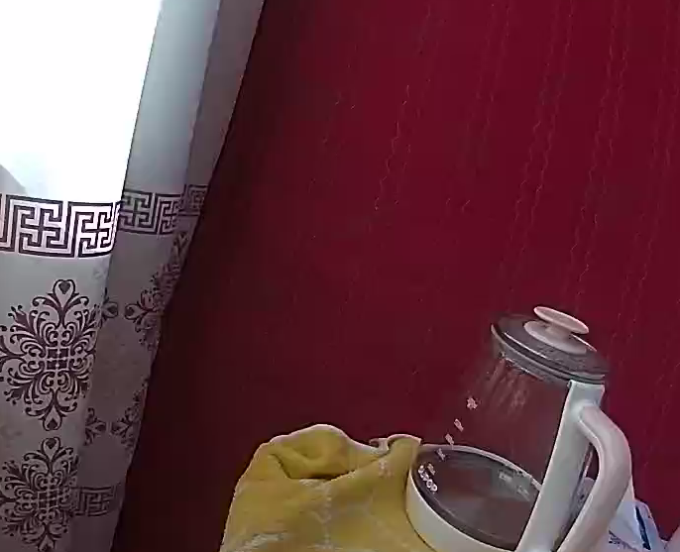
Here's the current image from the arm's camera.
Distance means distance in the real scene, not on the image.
Q1. Could you work out the distance between pixel (369, 474) and pixel (572, 441)?
A1. ~175 mm.

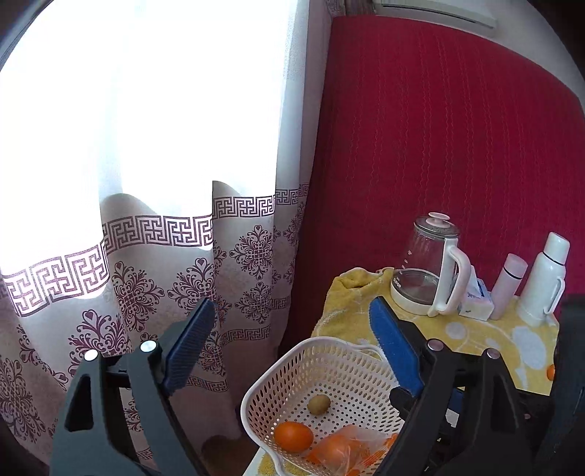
Q2. Could you work out the distance between pixel (252, 78) and pixel (421, 208)?
A2. ~734 mm.

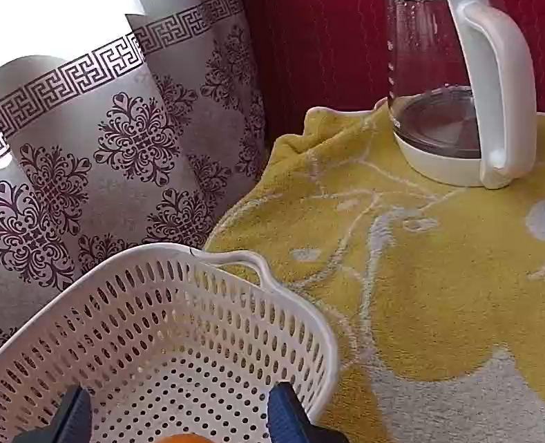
Q3. Could you work out the distance between pixel (245, 400) and pixel (227, 419)?
A3. ~16 mm.

